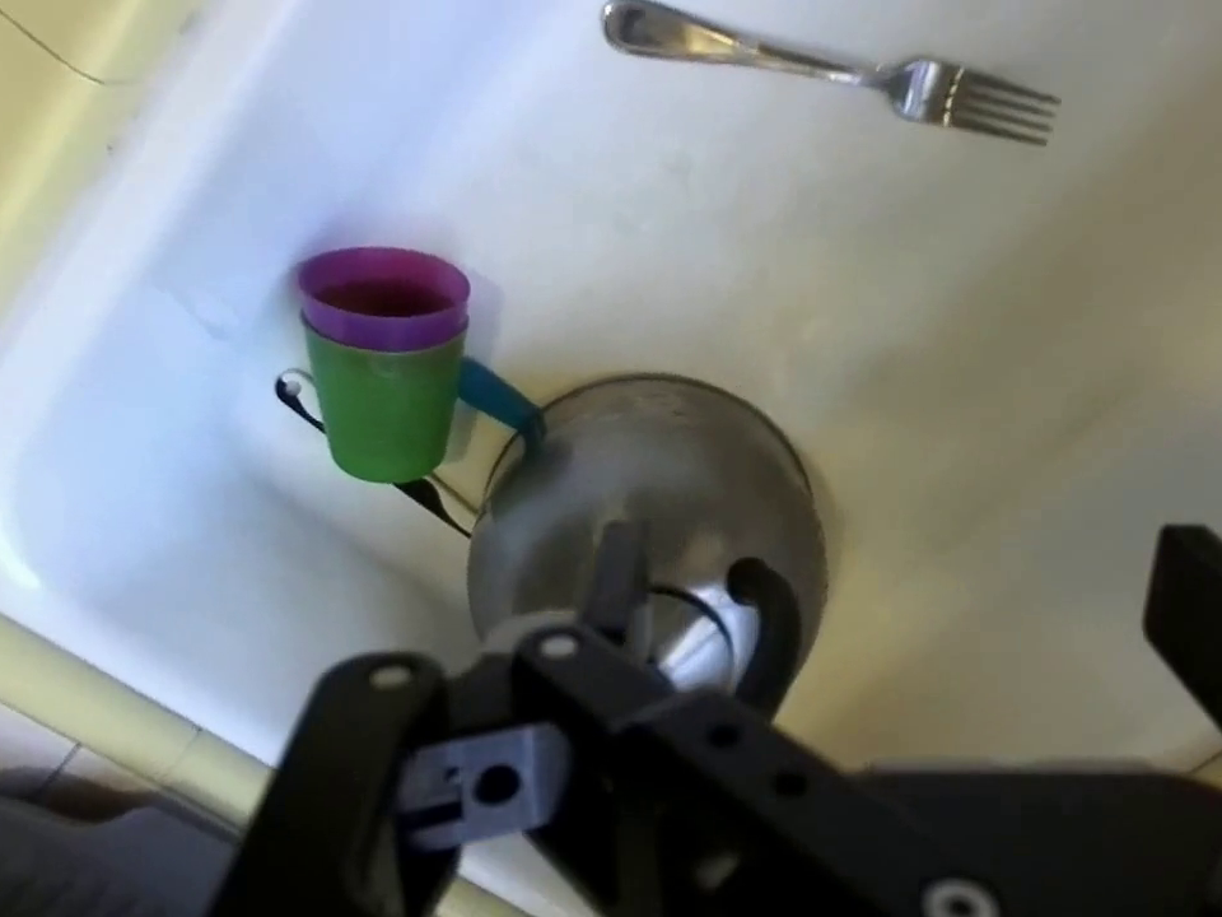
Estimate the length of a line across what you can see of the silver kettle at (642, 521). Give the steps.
True span ≈ 18.0 cm
Edges: (489, 481), (826, 571)
Span in pixels = √((826 − 489)² + (571 − 481)²) = 349 px
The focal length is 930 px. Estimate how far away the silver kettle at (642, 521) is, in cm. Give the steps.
Depth = focal length × true span ÷ span in pixels = 930 × 18.0 ÷ 349 = 48.0 cm
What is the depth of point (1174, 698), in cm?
43.4
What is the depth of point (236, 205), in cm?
43.2
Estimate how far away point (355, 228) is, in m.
0.465
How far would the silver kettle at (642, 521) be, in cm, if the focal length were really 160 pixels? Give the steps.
Depth = focal length × true span ÷ span in pixels = 160 × 18.0 ÷ 349 = 8.3 cm
